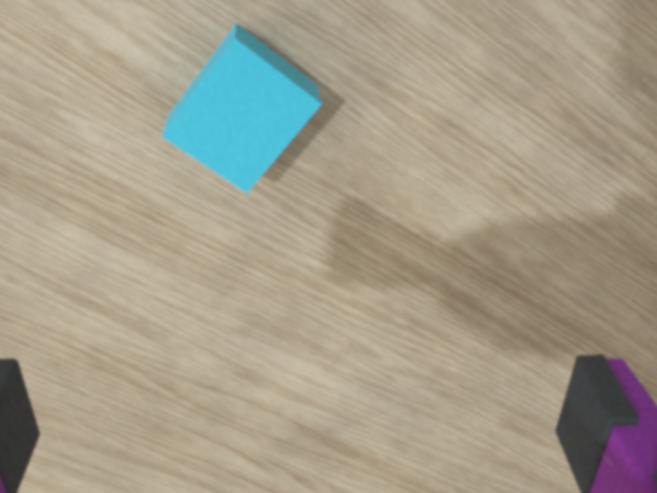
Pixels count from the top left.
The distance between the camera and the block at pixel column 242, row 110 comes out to 26 centimetres.
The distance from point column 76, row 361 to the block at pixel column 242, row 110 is 17 centimetres.
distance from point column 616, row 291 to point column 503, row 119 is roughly 12 centimetres
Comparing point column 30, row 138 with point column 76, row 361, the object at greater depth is point column 76, row 361.
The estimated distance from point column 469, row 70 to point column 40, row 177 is 19 centimetres.
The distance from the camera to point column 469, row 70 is 29 centimetres.
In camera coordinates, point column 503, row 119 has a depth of 30 centimetres.
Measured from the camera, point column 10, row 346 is 34 centimetres away.
